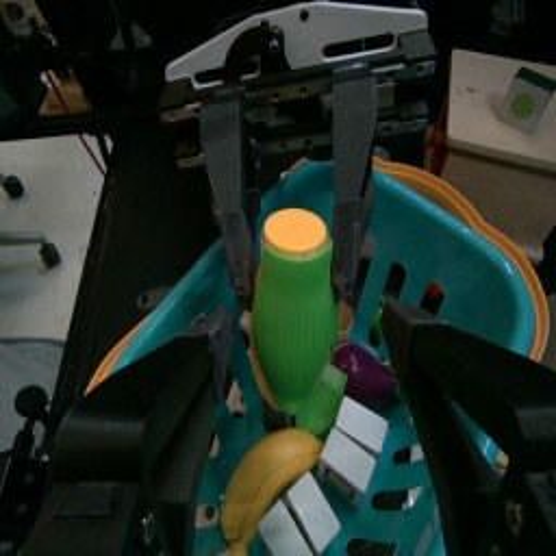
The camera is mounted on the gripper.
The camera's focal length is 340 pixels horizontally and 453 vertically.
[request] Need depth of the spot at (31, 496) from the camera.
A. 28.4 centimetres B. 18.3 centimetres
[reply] A
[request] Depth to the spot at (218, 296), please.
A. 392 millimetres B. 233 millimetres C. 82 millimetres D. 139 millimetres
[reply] B
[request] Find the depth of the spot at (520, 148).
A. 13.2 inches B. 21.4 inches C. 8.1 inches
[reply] A
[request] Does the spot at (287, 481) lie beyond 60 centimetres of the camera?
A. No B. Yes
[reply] A
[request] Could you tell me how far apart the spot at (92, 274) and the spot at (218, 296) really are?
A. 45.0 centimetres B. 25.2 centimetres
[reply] B
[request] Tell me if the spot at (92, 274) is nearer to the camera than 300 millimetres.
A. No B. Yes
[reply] A
